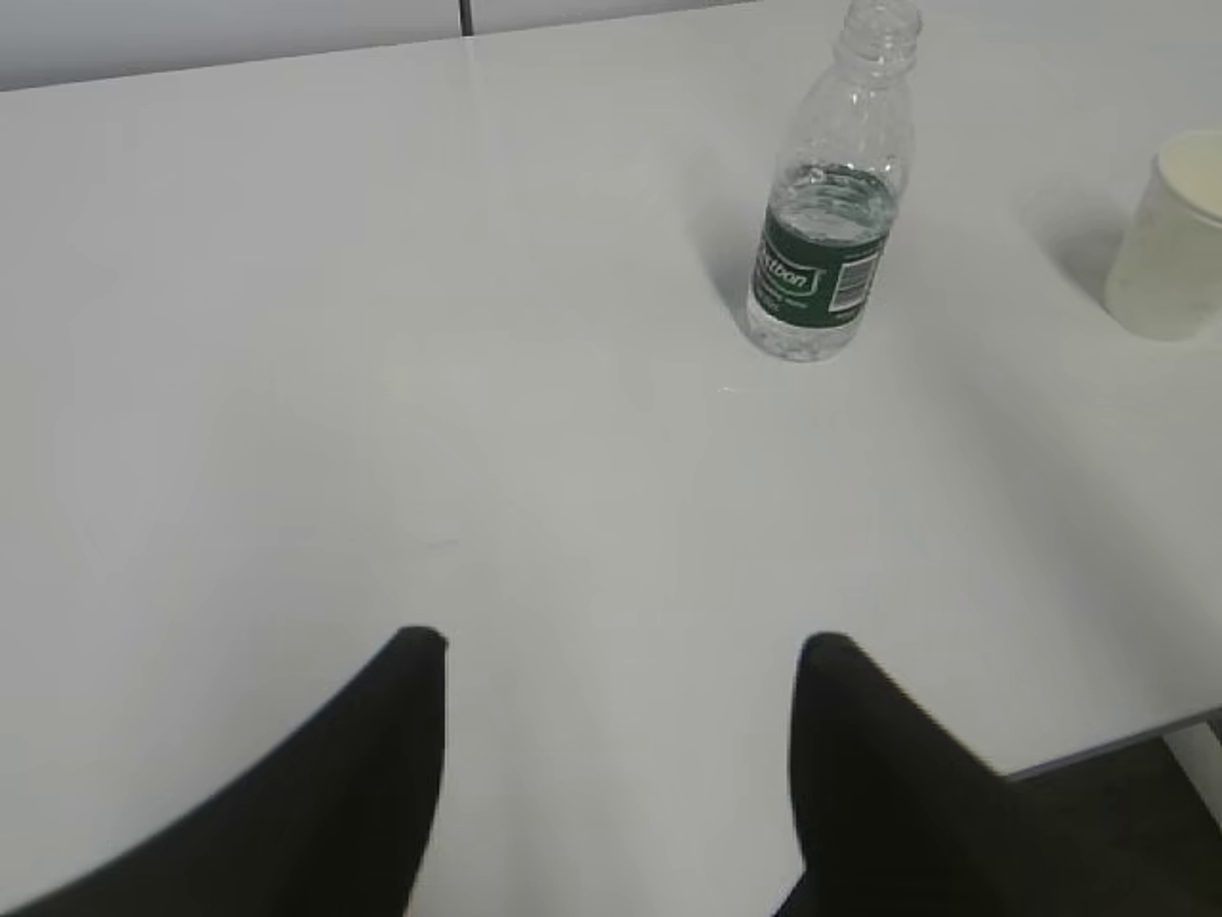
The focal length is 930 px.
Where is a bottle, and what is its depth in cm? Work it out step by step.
Pixel: (827, 211)
Opposite edges: (782, 157), (900, 197)
Size in the image = sqrt((900 - 782)**2 + (197 - 157)**2) = 125 px
Physical size ~ 5.3 cm
Distance from the camera = focal length * physical size / size in the image = 930 * 5.3 / 125 = 39.4 cm
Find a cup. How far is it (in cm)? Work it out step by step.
Pixel: (1173, 237)
Opposite edges: (1161, 146), (1161, 341)
Size in the image = 341 - 146 = 195 px
Physical size ~ 9.9 cm
Distance from the camera = focal length * physical size / size in the image = 930 * 9.9 / 195 = 47.2 cm
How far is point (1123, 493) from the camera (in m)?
0.429
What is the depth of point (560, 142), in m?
0.609
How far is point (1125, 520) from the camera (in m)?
0.419
